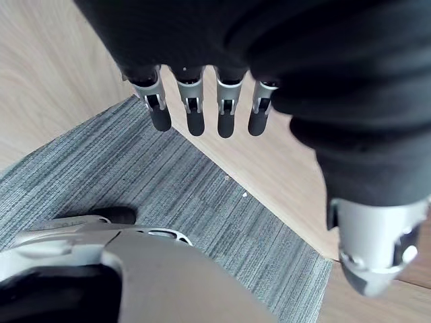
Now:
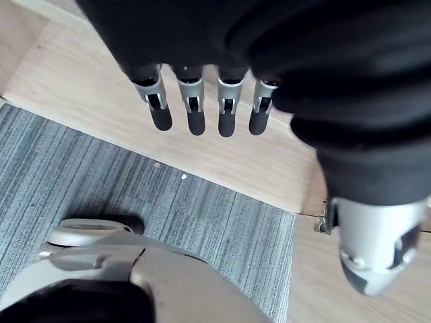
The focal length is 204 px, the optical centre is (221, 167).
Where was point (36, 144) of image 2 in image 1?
[143, 131]
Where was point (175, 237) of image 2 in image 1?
[224, 247]
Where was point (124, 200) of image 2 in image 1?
[194, 198]
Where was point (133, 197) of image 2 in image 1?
[201, 198]
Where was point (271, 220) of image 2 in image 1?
[307, 260]
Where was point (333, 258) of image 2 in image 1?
[371, 310]
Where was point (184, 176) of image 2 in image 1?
[244, 194]
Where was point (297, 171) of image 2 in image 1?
hidden
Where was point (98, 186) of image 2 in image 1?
[178, 180]
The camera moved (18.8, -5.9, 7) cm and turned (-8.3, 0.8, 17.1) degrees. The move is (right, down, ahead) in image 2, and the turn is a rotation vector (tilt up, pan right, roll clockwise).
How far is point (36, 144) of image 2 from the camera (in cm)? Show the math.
Match in image 1: (143, 131)
Lens distortion: small
With the camera's turn undone = (143, 131) rotated by (8.3, -0.8, -17.1) degrees = (126, 126)
Shift in x = 126 - 36 = 90 px
Pixels from centre = 126 - 221 = -95 px
Depth = (focal length · move right - pixels from centre · move ahead) / shift = (204 · 18.8 - (-95) · 7) / 90 = (3835.2 - (-665)) / 90 = 4500.2 / 90 = 50.0 cm
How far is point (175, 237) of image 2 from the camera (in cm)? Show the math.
Match in image 1: (224, 247)
Lens distortion: small
With the camera's turn undone = (224, 247) rotated by (8.3, -0.8, -17.1) degrees = (239, 211)
Shift in x = 239 - 175 = 64 px
Pixels from centre = 239 - 221 = 18 px
Depth = (focal length · move right - pixels from centre · move ahead) / shift = (204 · 18.8 - 18 · 7) / 64 = (3835.2 - 126) / 64 = 3709.2 / 64 = 58.0 cm
